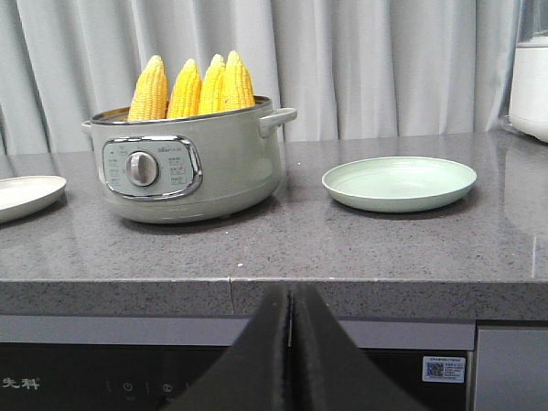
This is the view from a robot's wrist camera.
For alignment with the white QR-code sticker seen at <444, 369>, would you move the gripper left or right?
right

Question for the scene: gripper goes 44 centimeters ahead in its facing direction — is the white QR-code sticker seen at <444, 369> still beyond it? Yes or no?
no

